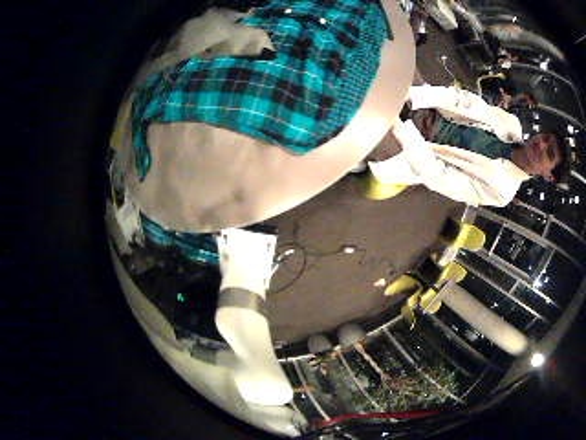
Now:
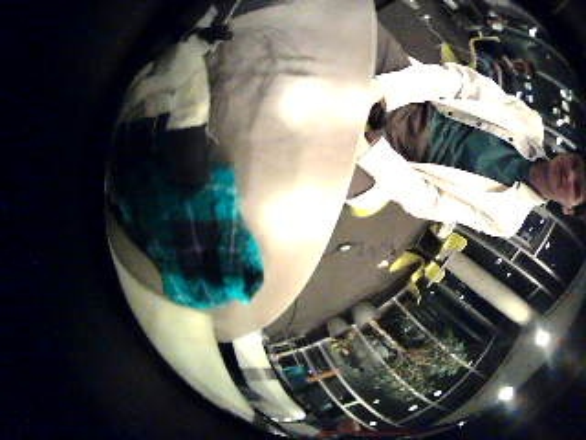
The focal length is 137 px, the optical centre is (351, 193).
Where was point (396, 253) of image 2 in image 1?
[394, 274]
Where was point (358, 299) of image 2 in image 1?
[346, 320]
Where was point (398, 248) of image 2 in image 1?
[397, 268]
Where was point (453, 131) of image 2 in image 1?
[453, 128]
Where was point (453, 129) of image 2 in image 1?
[453, 127]
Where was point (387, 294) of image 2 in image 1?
[378, 320]
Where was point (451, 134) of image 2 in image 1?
[452, 130]
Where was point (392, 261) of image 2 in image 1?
[389, 282]
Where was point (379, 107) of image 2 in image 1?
[406, 107]
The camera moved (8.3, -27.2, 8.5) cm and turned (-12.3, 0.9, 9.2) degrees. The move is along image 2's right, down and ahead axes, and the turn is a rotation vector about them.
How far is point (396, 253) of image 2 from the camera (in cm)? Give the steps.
Match in image 1: (394, 274)
Lens distortion: too large to triangulate
Depth ≈ 214.7 cm
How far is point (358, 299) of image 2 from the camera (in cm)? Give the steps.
Match in image 1: (346, 320)
Lens distortion: too large to triangulate
Depth ≈ 223.6 cm
